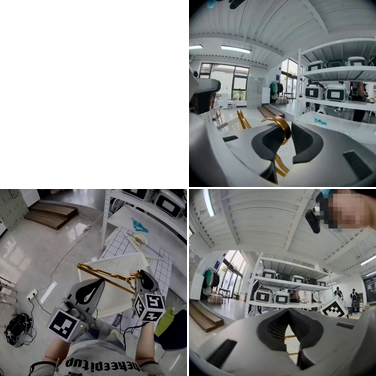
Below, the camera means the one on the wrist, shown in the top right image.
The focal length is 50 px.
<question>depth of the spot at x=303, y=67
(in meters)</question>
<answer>5.364 m</answer>
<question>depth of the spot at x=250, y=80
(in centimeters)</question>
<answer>286.6 cm</answer>
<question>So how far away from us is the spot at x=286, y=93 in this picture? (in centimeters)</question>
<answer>396.3 cm</answer>
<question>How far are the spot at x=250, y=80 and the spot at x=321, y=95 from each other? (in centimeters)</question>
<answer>331.3 cm</answer>
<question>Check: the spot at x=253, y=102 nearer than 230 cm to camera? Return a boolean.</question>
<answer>false</answer>
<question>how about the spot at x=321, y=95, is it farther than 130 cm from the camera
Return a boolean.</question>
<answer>false</answer>
